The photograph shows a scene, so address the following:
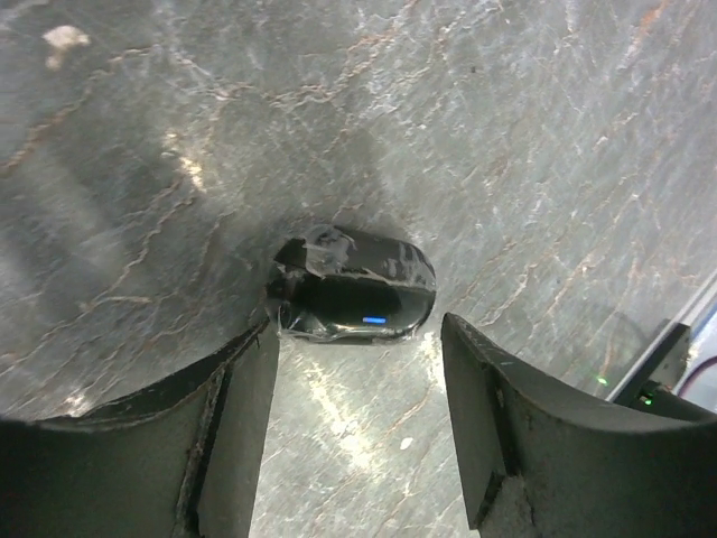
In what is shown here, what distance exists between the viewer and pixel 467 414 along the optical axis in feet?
0.368

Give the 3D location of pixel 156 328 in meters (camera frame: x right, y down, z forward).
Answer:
(-0.062, 0.017, 0.130)

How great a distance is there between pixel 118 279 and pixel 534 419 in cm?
10.9

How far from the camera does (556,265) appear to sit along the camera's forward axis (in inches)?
9.99

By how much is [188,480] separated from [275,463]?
0.104 metres

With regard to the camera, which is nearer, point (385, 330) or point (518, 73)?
point (385, 330)

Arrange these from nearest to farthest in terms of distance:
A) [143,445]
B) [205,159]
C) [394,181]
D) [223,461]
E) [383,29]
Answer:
[143,445], [223,461], [205,159], [383,29], [394,181]

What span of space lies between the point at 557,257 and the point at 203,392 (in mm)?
222

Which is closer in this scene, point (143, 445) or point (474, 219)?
point (143, 445)

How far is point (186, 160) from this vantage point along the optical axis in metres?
0.121

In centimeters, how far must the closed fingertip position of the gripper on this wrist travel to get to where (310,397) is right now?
4.4

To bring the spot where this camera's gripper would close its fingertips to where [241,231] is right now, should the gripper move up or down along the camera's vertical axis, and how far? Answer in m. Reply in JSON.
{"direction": "up", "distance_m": 0.031}

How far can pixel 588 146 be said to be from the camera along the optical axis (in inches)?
9.41

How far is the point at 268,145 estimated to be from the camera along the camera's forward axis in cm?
13.4

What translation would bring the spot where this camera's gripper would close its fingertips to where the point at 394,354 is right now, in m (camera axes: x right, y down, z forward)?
(0.015, 0.019, 0.045)

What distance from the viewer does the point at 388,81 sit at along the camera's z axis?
152mm

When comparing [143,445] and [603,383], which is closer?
[143,445]

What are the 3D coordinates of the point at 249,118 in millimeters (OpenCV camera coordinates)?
(-34, -45, 128)

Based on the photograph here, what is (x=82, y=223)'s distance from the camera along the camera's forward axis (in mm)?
111

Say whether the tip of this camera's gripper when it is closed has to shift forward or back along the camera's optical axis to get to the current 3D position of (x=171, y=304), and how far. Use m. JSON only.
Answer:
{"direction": "back", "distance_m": 0.019}

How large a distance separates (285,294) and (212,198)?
0.035 meters

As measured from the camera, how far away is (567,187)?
0.238 m

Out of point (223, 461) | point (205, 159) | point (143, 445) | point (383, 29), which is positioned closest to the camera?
point (143, 445)

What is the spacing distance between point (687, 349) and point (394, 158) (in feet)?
1.378

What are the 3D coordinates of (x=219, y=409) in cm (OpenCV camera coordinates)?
(-3.0, 2.9, 9.0)

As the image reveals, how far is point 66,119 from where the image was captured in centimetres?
10.3

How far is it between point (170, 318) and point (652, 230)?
0.335 metres
